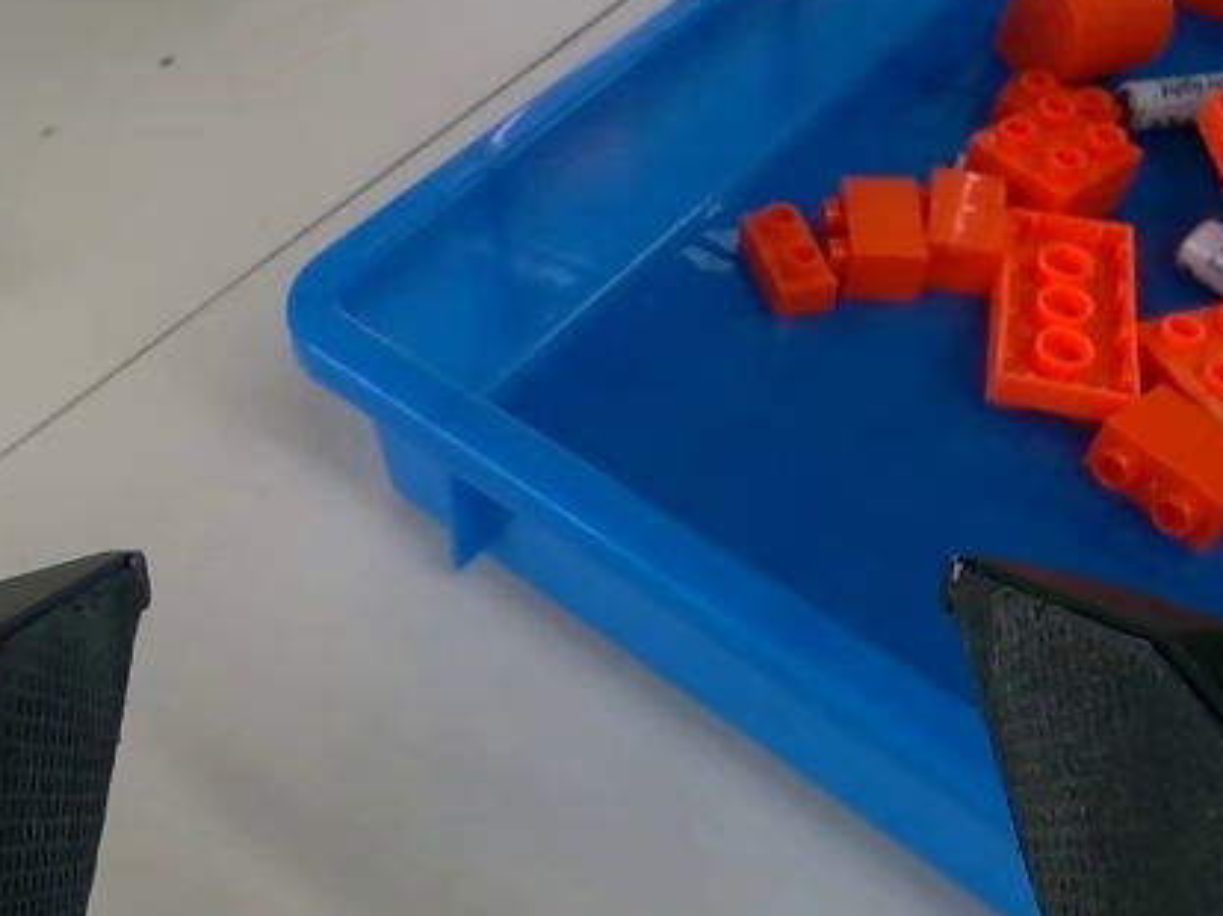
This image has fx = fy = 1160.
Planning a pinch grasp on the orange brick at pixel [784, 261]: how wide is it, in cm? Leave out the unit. 1.7
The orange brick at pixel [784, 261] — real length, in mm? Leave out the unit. 29
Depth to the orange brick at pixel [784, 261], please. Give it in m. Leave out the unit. 0.273
